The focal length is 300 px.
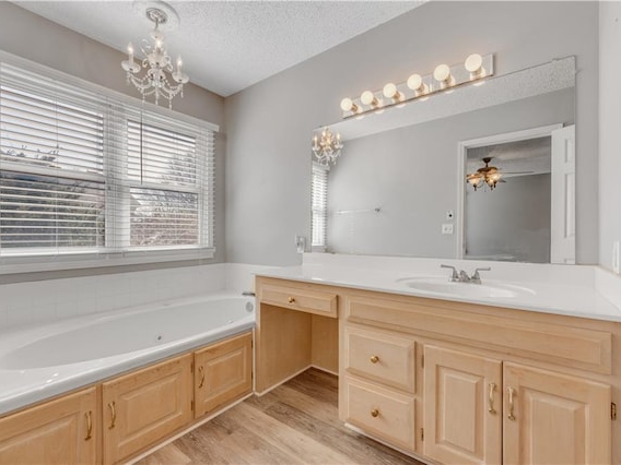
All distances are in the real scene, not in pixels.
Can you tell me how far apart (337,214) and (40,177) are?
198 cm

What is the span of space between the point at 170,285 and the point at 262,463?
5.46 feet

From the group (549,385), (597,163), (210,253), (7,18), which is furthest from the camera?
(210,253)

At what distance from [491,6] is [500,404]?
6.65 feet

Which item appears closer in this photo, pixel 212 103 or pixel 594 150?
pixel 594 150

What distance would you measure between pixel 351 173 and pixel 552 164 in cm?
117

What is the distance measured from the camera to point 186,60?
7.97 ft

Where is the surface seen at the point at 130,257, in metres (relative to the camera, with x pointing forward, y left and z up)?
(2.37, 1.41, -0.19)

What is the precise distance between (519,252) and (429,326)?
72 centimetres

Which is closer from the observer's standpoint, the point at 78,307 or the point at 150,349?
the point at 150,349

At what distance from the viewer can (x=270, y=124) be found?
2.70 meters

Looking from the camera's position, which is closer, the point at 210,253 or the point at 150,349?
the point at 150,349

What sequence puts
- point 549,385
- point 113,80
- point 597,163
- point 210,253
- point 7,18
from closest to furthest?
point 549,385 < point 597,163 < point 7,18 < point 113,80 < point 210,253

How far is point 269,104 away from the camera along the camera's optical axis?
2.71m

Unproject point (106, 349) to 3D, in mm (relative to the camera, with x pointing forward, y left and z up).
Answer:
(2086, 1409, -812)

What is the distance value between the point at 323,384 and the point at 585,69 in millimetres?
2447

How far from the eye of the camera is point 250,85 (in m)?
2.83

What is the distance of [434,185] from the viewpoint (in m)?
1.87

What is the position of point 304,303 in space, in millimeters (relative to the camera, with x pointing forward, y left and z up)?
(1801, 35, -429)

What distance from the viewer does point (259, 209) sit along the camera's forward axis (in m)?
2.79

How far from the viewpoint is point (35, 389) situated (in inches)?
46.5

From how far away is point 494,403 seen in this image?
1187 millimetres

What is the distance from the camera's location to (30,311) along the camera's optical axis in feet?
6.25
